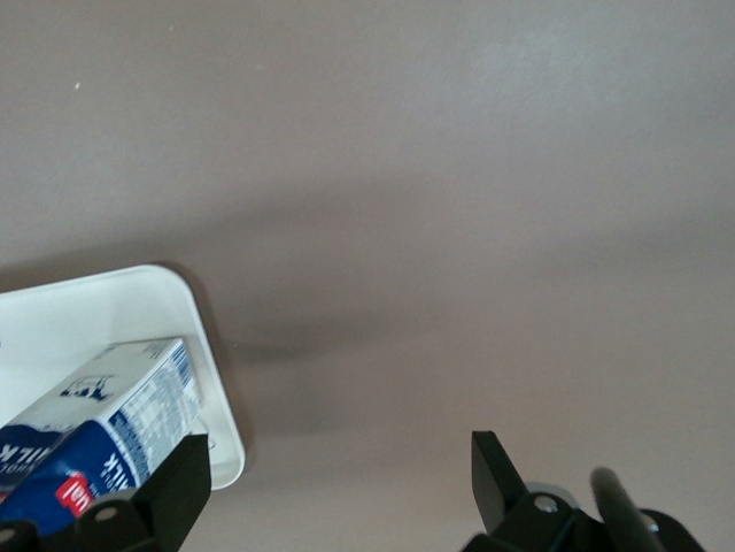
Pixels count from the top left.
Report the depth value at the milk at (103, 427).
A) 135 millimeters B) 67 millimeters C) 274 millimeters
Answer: C
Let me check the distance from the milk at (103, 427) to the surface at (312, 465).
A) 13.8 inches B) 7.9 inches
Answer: B
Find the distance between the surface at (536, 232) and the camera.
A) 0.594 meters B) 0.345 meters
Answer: B
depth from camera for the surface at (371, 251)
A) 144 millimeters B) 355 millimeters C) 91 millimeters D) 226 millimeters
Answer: B
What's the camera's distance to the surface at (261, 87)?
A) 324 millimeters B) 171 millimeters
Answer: A
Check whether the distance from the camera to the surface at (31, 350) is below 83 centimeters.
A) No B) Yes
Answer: B
